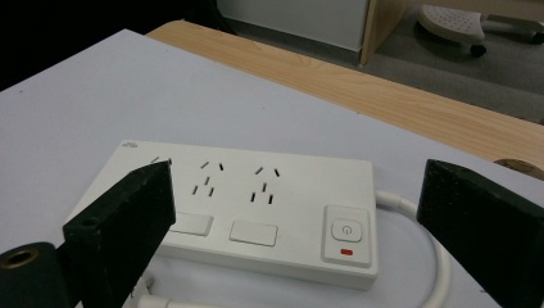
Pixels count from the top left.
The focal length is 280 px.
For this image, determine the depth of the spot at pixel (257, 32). 1.593 m
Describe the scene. A white power strip with a cable lies on a pale tabletop, between two black gripper fingers. Beyond the table's edge is a light wooden surface, and part of a chair base with casters is visible on the floor behind it.
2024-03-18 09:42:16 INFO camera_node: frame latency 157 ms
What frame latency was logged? The logged frame latency was 157 ms.
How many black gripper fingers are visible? There are two black gripper fingers visible.
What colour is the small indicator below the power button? The small indicator is red.
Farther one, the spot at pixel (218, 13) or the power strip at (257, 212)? the spot at pixel (218, 13)
